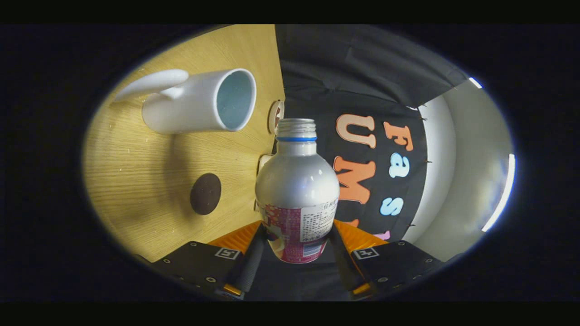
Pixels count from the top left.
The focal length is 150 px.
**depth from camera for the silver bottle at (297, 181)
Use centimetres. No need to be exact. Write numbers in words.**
Nine centimetres.

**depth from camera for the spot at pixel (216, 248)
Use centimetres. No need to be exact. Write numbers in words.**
Seven centimetres.

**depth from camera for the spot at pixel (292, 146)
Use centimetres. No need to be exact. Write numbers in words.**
Nine centimetres.

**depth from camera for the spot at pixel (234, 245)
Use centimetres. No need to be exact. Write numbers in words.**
Eight centimetres.

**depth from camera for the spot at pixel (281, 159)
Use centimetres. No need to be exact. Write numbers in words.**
Ten centimetres.

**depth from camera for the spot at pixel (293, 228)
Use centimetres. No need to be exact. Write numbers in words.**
Nine centimetres.

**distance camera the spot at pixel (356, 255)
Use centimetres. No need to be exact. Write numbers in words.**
Seven centimetres.

